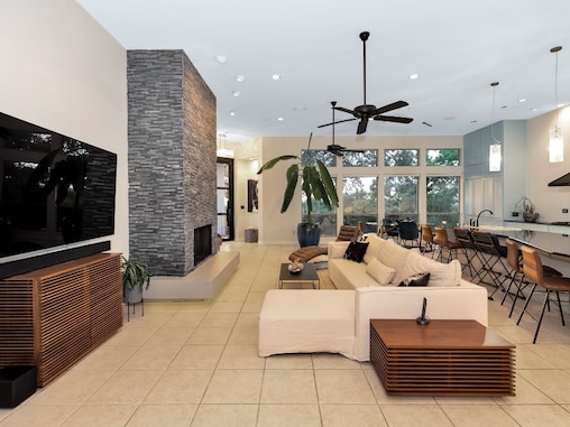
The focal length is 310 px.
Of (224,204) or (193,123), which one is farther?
(224,204)

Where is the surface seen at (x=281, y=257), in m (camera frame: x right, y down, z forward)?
(-0.10, 1.11, 7.91)

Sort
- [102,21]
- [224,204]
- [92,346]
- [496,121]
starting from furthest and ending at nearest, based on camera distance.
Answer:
[224,204]
[496,121]
[102,21]
[92,346]

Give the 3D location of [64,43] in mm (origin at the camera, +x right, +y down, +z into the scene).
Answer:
(-2296, -1776, 3303)

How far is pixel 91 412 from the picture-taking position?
7.07ft

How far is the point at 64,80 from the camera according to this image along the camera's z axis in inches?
130

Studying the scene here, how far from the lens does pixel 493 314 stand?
153 inches

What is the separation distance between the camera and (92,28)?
3785 millimetres

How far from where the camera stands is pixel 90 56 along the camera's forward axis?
12.3 feet

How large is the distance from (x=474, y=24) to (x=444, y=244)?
3.71 meters

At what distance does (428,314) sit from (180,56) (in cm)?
461

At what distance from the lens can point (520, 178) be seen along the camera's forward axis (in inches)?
319

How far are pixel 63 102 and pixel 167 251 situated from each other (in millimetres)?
2294

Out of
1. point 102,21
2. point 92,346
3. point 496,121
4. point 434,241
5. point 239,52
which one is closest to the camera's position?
point 92,346

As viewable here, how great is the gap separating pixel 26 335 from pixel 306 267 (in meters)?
3.39

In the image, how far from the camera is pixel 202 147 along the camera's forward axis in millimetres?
5571

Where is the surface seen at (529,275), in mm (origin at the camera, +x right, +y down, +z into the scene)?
(2605, 660, 3313)

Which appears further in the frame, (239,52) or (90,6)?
(239,52)

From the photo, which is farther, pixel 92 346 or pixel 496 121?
pixel 496 121

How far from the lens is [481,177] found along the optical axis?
29.6 ft

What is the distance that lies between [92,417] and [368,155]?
31.1ft

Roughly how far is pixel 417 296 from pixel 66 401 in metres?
2.83

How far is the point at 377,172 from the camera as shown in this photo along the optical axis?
32.8 feet
